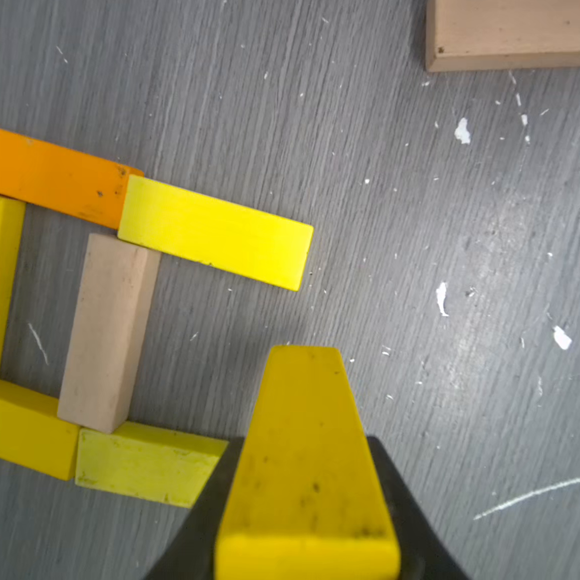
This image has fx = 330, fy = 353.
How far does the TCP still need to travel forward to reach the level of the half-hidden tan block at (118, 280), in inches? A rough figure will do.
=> 3in from the fingertips.
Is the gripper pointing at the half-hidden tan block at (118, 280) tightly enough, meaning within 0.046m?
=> No
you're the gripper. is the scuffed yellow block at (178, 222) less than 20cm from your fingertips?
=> Yes
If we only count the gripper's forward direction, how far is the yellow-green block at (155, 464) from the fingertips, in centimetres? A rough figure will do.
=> 4cm along the approach axis.
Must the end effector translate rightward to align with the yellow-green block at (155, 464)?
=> No
